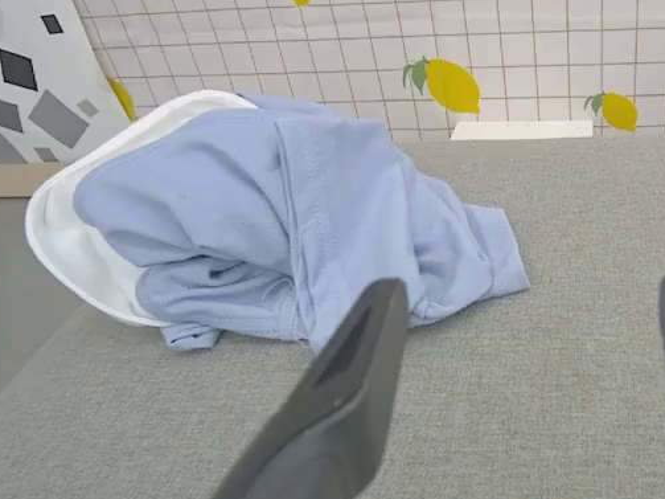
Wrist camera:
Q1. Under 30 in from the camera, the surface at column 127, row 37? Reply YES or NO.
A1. NO

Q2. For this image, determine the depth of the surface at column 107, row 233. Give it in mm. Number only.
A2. 346

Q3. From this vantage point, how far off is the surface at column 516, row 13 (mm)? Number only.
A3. 884

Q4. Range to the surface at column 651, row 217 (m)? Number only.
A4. 0.345

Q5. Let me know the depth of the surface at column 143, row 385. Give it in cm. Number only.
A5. 35.4

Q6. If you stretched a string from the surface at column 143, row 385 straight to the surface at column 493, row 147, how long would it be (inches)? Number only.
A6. 11.2

